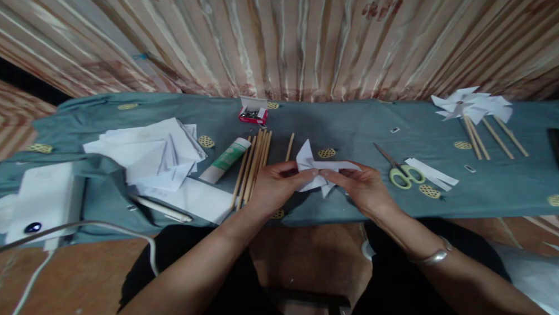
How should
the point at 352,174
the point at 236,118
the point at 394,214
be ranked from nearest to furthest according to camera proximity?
the point at 394,214 → the point at 352,174 → the point at 236,118

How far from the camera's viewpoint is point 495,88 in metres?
0.775

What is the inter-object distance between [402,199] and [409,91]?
2.272 ft

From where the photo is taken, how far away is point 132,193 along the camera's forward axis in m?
0.321

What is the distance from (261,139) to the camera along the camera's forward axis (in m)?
0.374

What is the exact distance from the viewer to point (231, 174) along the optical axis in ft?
1.124

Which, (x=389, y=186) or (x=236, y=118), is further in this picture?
(x=236, y=118)

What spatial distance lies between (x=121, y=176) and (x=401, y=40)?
0.901 m

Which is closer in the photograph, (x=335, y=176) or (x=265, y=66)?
(x=335, y=176)

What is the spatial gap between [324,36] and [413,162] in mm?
542

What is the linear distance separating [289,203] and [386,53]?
0.760 metres

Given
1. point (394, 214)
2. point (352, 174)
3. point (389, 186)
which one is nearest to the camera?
point (394, 214)

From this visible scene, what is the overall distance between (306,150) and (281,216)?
0.155 meters

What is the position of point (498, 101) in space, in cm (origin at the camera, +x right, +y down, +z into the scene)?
(53.4, -18.1, 38.9)

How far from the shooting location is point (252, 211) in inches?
9.00

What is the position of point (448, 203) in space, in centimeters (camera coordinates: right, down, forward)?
(31.3, 11.3, 30.0)

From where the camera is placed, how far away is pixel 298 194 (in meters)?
0.315

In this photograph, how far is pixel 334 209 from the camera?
0.298 m

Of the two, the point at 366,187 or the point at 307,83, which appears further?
the point at 307,83

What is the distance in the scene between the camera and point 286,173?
283 millimetres

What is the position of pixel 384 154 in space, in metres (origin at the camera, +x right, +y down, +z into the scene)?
(0.220, -0.009, 0.351)

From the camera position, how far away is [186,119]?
411 millimetres

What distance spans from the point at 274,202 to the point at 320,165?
3.62 inches
